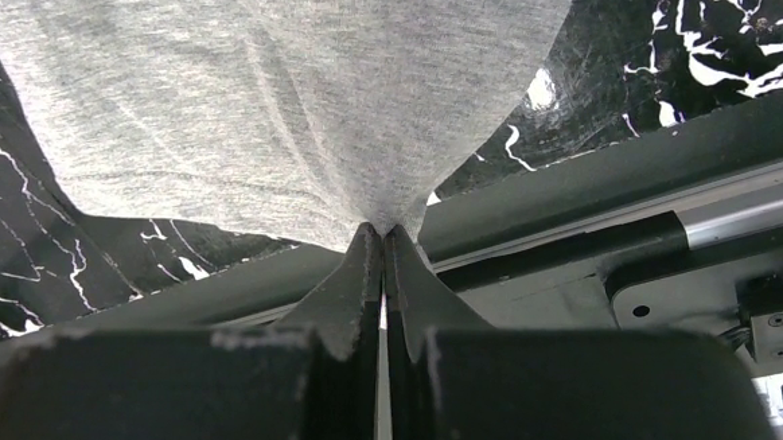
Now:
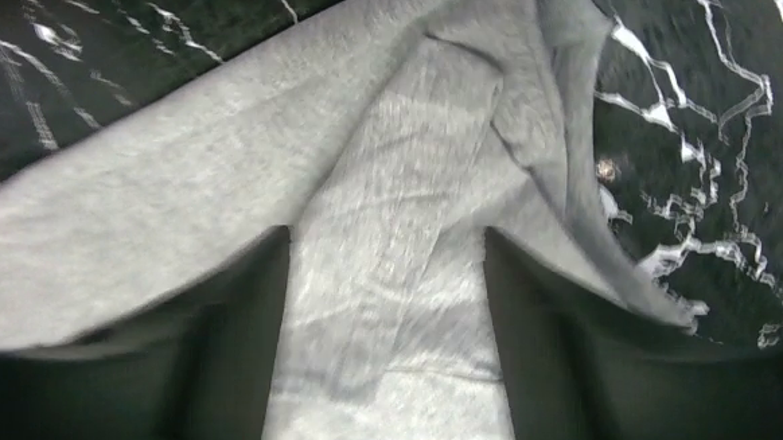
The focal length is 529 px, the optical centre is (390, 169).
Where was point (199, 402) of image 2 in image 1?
on the gripper
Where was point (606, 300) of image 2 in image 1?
on the gripper
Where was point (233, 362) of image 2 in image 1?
on the gripper
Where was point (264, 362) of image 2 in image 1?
on the gripper
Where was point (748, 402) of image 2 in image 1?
on the gripper
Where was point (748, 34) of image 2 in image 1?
out of view
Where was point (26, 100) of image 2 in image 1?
out of view
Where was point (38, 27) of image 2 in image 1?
out of view
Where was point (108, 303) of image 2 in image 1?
out of view
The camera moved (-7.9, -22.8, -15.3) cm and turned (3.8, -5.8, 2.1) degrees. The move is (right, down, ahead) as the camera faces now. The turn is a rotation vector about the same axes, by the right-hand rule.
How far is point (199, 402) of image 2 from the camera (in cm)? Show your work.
In image 1: it moves with the camera, so can't triangulate
Depth by eye ≈ 7.7 cm
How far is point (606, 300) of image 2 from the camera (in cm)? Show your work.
In image 1: it moves with the camera, so can't triangulate
Depth by eye ≈ 9.4 cm
